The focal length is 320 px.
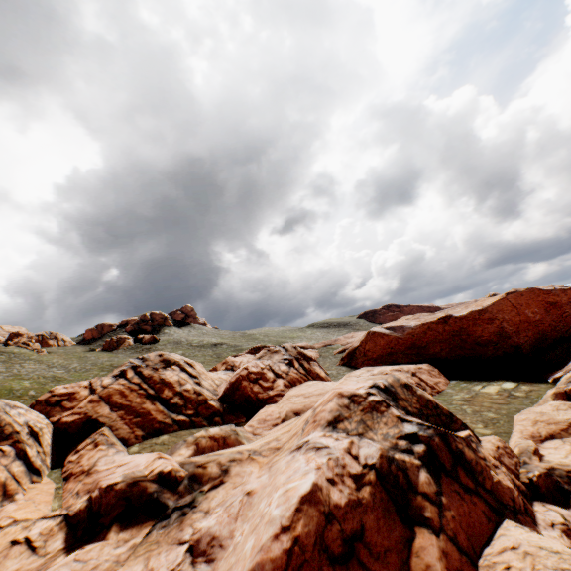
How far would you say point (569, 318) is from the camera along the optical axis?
150 feet

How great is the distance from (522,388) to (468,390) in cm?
512

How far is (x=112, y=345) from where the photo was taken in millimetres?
72754

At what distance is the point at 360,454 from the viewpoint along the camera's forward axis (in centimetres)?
1324

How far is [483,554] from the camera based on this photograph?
34.9ft

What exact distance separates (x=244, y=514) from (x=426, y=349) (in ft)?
132

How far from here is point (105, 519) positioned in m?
15.8

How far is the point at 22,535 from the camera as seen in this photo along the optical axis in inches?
629

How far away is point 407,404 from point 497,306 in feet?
113

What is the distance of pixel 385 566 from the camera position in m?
9.88

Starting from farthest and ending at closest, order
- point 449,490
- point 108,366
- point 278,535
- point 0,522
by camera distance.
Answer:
point 108,366
point 0,522
point 449,490
point 278,535

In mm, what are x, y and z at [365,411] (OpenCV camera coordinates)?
(3880, 6199, 15515)

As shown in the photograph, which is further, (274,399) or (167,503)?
(274,399)

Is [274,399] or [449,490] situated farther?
[274,399]

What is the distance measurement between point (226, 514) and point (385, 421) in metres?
7.97

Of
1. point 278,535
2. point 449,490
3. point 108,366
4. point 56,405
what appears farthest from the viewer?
point 108,366

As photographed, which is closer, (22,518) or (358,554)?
(358,554)

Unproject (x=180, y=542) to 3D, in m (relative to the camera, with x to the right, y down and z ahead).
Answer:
(-4.32, 10.68, 13.37)

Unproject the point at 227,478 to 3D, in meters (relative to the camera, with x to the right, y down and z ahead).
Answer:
(-3.04, 10.20, 16.91)

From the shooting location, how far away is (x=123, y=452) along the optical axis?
78.8 ft

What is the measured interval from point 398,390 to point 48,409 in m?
30.1

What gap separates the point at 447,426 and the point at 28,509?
2400cm

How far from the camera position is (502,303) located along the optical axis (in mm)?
43623
